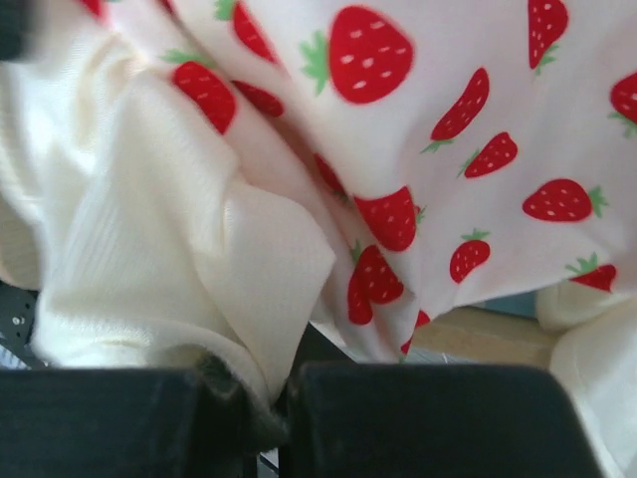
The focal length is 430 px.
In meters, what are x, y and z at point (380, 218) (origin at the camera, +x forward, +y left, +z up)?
(0.095, -0.013, 0.004)

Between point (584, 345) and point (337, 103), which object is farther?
point (584, 345)

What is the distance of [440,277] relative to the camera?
0.128 metres

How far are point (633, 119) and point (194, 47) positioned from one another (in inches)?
3.92

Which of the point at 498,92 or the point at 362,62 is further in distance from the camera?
the point at 498,92

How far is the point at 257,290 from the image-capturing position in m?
0.072

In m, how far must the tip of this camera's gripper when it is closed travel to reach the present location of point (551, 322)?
0.109

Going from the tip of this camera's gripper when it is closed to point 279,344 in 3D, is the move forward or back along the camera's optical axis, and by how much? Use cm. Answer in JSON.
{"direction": "back", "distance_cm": 7.2}

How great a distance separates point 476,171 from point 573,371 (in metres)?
0.092

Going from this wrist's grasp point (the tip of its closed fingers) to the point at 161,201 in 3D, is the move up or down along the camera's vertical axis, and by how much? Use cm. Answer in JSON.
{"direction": "up", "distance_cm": 2.6}

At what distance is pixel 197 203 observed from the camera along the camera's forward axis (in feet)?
0.231

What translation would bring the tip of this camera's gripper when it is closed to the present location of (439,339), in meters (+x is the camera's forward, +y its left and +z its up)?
(0.035, -0.067, -0.022)

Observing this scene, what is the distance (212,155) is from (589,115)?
92 millimetres

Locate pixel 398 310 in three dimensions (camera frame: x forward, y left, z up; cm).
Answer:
(11.4, -2.0, -1.9)

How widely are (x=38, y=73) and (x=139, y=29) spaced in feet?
0.089

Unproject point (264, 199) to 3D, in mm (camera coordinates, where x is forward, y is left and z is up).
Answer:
(73, 9, 7)

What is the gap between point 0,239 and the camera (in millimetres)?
203

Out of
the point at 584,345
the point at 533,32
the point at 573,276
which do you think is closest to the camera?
the point at 533,32

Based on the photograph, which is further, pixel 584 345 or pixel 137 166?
pixel 584 345

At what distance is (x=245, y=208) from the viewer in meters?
0.071

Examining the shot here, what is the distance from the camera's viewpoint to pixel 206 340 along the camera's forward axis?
0.070 meters

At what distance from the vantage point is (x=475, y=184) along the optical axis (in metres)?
0.116

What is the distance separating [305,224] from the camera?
76 mm

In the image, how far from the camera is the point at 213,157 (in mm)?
72

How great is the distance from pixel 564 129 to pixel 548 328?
0.091 metres

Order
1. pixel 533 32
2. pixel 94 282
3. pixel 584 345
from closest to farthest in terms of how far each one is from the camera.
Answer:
pixel 94 282, pixel 533 32, pixel 584 345
